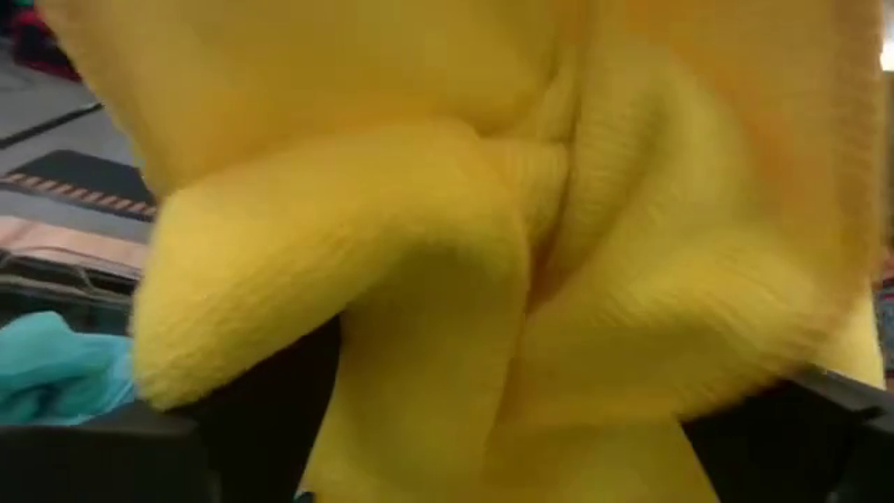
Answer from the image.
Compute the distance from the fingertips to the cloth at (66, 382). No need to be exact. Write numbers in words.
Four hundred twenty-five millimetres.
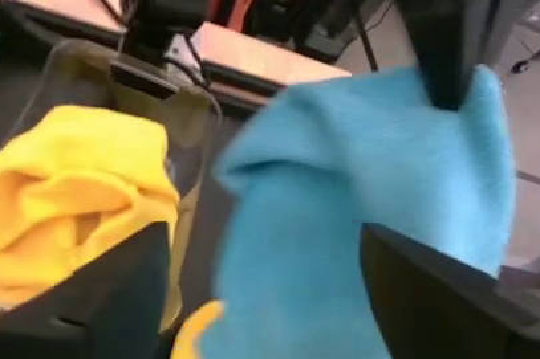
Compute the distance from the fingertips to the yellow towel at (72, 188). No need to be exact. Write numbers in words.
Two hundred fifty-four millimetres.
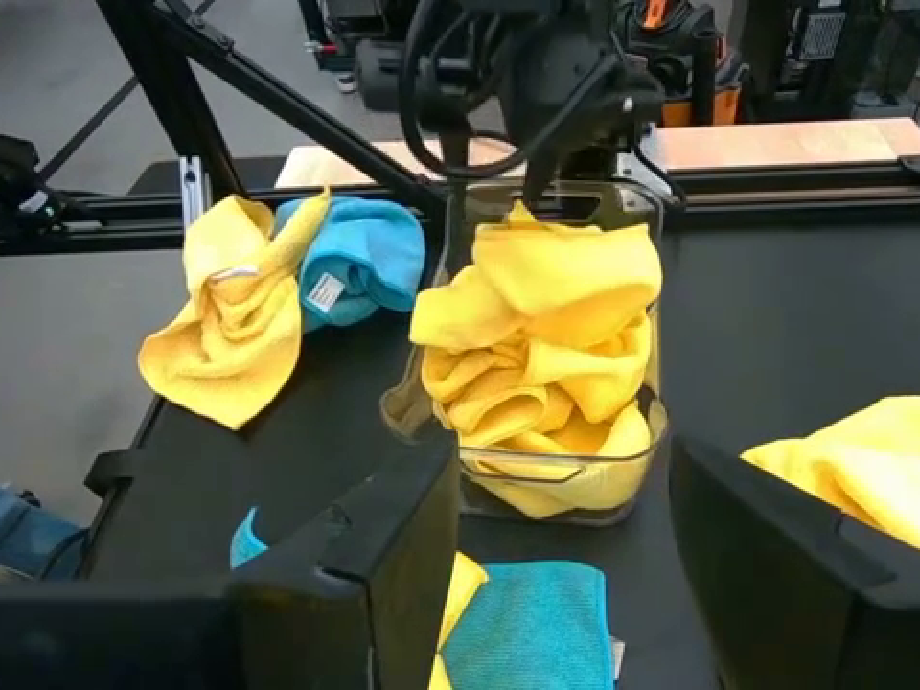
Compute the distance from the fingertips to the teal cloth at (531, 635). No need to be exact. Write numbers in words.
Three hundred four millimetres.
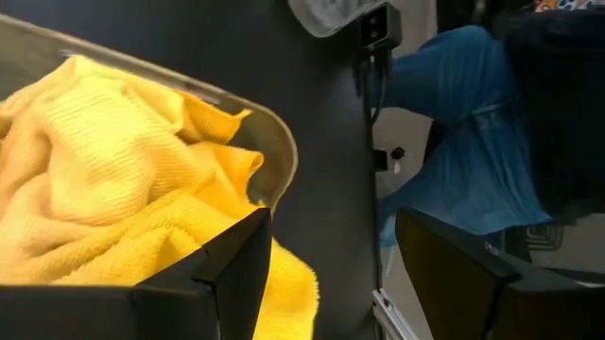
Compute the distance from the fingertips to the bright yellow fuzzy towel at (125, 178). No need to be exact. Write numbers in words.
Ninety-seven millimetres.
